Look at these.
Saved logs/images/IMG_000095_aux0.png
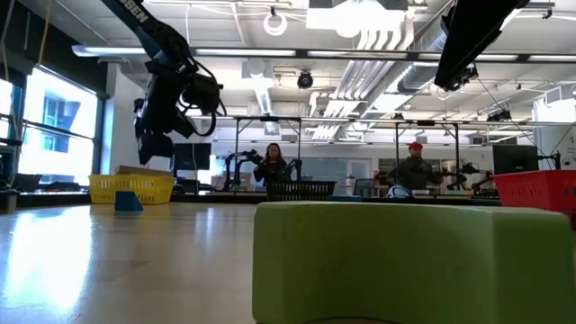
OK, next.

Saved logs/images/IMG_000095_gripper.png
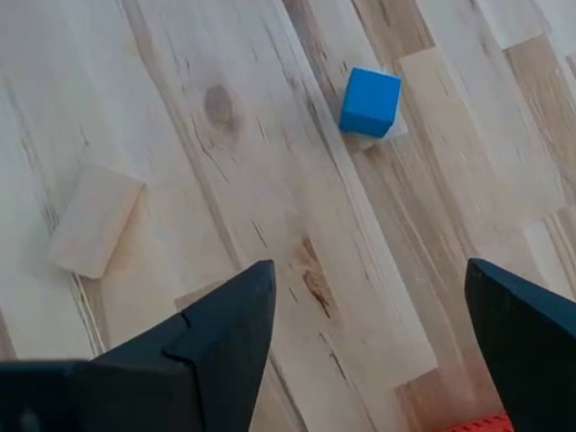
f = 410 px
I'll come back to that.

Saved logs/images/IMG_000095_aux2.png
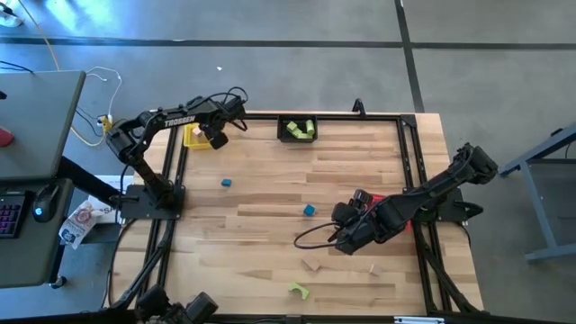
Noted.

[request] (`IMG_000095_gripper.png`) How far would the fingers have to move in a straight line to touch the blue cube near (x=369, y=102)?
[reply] about 15.5 cm
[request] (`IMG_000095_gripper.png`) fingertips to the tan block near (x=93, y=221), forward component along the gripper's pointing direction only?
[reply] about 11.6 cm
